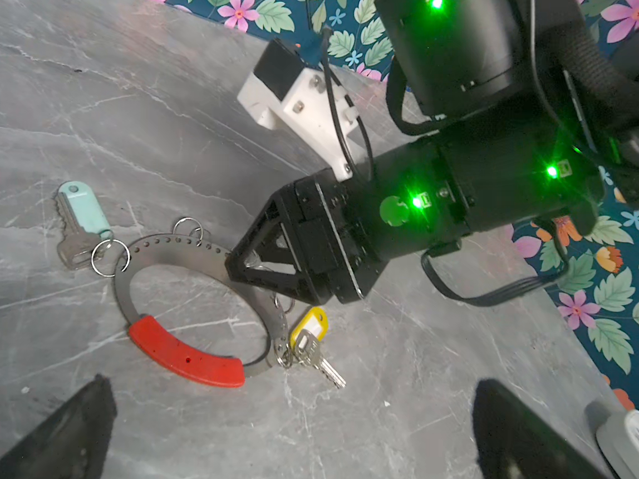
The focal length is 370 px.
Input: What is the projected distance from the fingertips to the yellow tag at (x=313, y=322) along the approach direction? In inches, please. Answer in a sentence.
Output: Moving straight along its axis, the tool tip reaches the level of the yellow tag at (x=313, y=322) after 6.5 in.
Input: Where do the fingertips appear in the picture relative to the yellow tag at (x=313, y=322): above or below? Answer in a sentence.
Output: In the picture, the fingertips are below the yellow tag at (x=313, y=322).
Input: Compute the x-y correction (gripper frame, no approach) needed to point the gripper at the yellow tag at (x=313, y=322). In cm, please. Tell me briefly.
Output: Shift 1.6 cm to the right and 13.9 cm down.
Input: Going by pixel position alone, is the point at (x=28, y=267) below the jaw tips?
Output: No.
